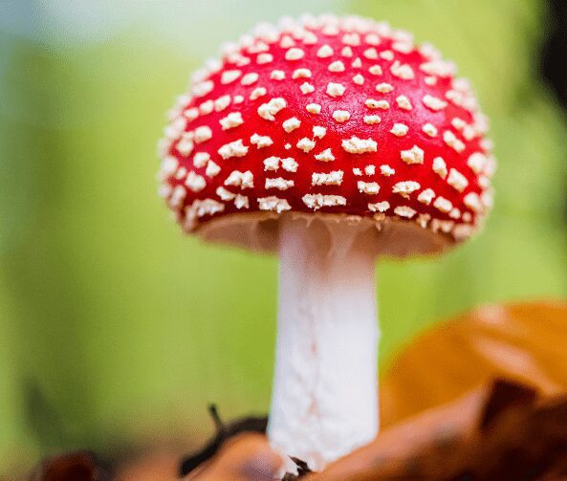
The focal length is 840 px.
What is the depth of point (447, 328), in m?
0.254
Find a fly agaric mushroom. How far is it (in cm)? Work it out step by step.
Location: (328, 195)
Endpoints: (320, 467), (328, 15)
Size in the image = sqrt((328 - 320)^2 + (467 - 15)^2) = 452 px
Real size: about 10.5 cm
Distance = focal length * real size / size in the image = 840 * 10.5 / 452 = 19.5 cm
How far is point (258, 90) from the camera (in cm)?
19.0
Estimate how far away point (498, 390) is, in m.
0.159
